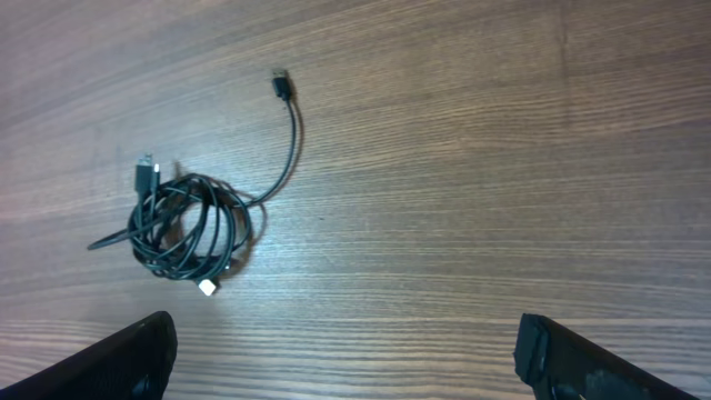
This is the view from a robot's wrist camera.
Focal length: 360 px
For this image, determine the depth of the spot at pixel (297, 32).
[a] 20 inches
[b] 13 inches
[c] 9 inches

b

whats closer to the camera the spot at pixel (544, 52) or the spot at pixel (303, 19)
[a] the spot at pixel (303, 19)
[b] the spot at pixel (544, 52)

b

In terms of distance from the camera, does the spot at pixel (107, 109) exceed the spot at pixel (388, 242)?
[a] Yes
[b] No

a

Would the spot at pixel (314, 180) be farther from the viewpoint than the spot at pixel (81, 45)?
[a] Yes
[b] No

b

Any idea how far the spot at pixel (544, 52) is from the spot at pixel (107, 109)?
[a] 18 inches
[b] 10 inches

a

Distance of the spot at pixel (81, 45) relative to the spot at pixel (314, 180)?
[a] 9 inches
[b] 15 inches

b

